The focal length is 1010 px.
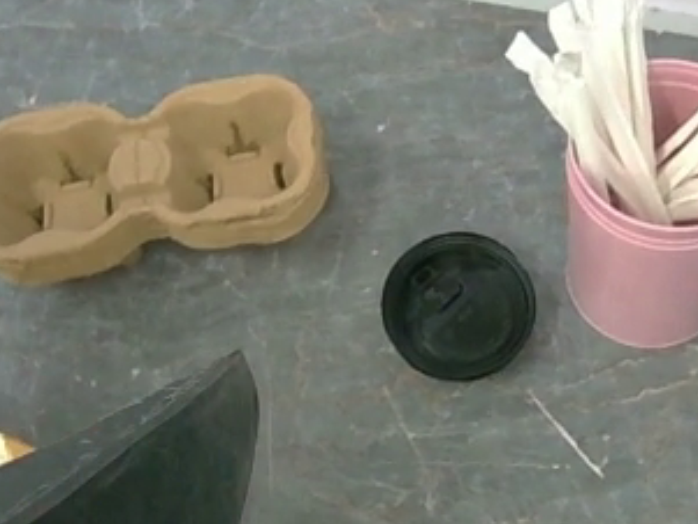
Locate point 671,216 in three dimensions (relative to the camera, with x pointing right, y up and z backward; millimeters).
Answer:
(175, 25, -523)

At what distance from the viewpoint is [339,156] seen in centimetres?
70.6

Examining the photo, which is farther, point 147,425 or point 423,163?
point 423,163

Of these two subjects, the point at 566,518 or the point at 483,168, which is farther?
the point at 483,168

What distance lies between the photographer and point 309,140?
0.626 metres

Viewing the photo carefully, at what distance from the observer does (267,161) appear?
67.4 cm

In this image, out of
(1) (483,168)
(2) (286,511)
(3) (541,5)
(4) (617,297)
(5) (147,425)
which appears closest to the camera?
(5) (147,425)

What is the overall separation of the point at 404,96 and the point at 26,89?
27.4 cm

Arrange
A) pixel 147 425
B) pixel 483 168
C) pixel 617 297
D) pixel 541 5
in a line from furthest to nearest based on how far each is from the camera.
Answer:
pixel 541 5
pixel 483 168
pixel 617 297
pixel 147 425

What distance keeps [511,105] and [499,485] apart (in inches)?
10.60

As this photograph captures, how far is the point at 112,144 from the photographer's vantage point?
667 millimetres

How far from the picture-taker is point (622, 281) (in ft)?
1.768

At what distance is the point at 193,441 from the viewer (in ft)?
0.423

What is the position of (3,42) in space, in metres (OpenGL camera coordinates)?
(-0.248, 0.162, -0.802)

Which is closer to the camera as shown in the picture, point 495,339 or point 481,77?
point 495,339

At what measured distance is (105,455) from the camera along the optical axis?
10.8 cm

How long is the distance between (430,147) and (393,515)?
253 mm

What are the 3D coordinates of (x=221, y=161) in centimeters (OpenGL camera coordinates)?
(-7.8, 6.5, -67.8)

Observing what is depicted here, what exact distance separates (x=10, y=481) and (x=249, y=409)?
0.054m

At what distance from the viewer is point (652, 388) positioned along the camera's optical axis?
0.591 m

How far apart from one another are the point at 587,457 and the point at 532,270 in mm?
129

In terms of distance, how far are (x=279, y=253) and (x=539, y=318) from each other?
177 mm

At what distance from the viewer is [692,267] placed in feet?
1.653
